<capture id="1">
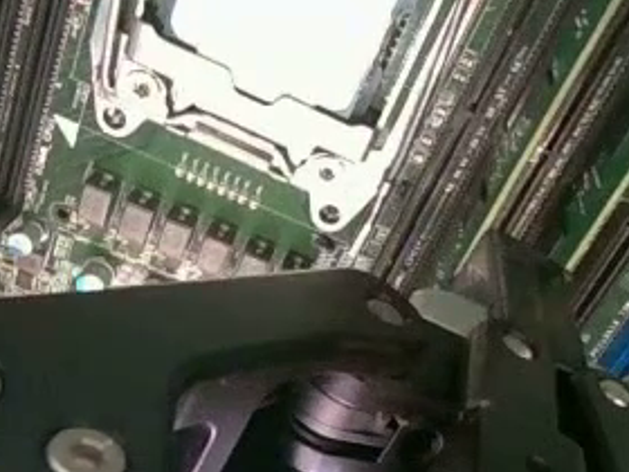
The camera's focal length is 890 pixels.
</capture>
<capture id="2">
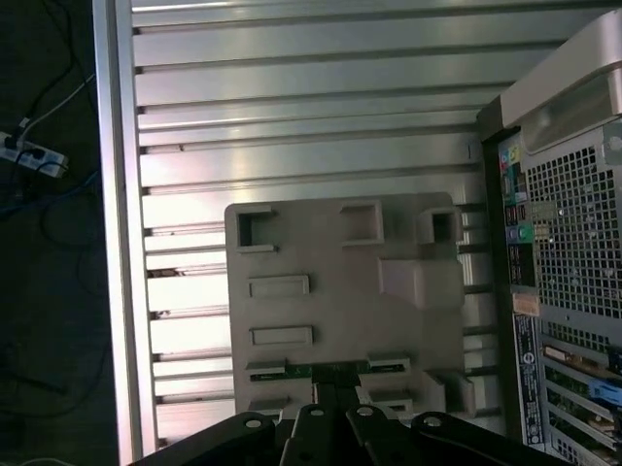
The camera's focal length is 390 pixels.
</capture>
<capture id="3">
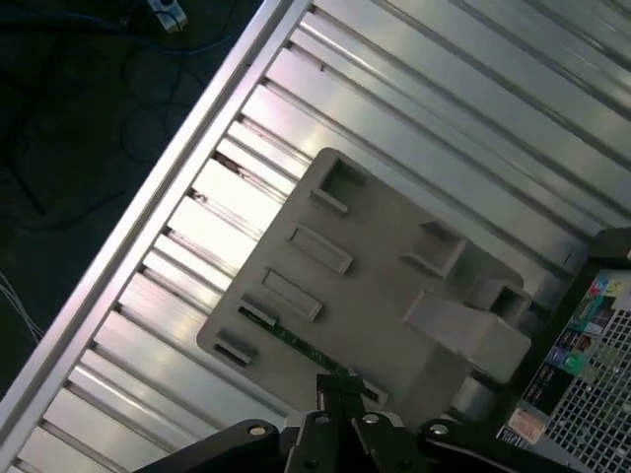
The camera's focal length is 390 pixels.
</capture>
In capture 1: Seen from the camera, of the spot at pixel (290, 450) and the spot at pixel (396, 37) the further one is the spot at pixel (396, 37).
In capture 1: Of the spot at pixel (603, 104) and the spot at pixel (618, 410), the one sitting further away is the spot at pixel (603, 104).
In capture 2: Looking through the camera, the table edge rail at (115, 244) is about 36.2 cm away.
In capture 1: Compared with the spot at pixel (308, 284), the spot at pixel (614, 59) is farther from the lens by 8.0 cm.
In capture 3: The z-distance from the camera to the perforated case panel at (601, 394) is 26.5 cm.
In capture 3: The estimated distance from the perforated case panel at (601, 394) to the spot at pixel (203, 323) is 30.6 cm.
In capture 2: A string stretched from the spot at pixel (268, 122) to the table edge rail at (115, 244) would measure 18.6 cm.
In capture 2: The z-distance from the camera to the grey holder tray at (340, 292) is 35.8 cm.
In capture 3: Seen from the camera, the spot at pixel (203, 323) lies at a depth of 34.1 cm.
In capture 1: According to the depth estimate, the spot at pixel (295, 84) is 20.9 cm from the camera.
